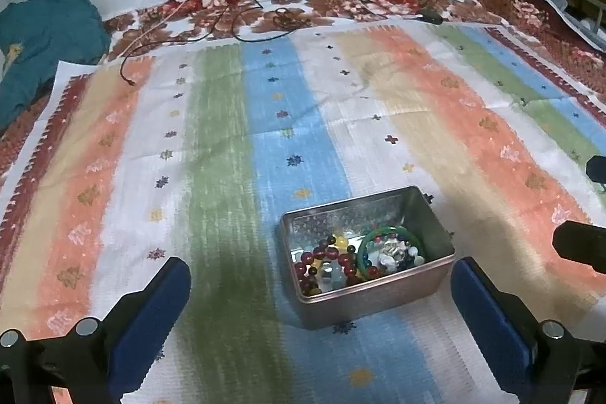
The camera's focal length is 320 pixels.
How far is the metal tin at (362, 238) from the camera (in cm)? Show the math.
Physical size ≈ 11.1 cm
Endpoints: (354, 198), (378, 311)
Size in the image = √((378 − 354)² + (311 − 198)²) = 116 px
Distance from the camera = focal length × physical size / size in the image = 320 × 11.1 / 116 = 30.6 cm
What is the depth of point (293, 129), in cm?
49.2
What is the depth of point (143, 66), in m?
0.68
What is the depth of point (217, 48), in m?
0.72
